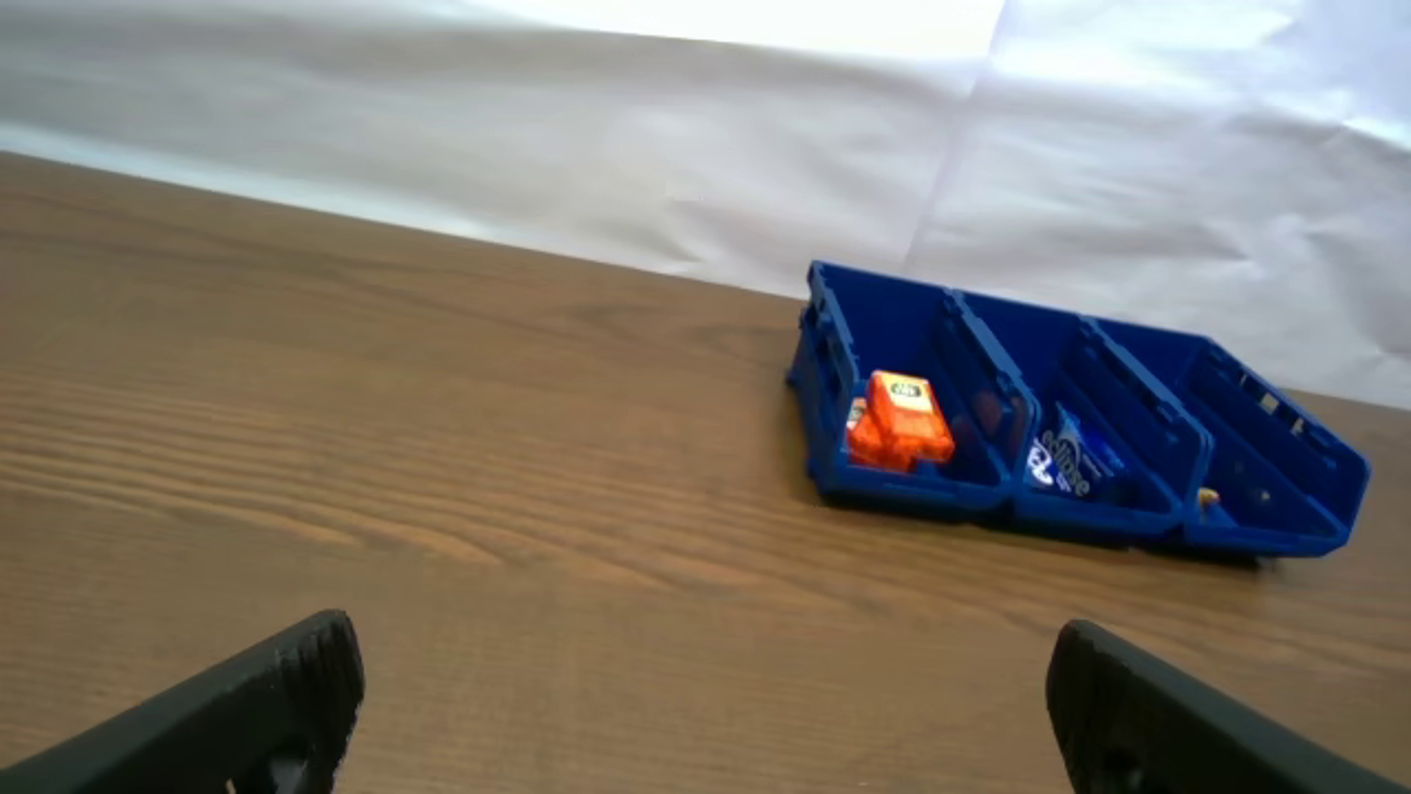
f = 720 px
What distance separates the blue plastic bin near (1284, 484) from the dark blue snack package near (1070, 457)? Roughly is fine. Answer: 118 mm
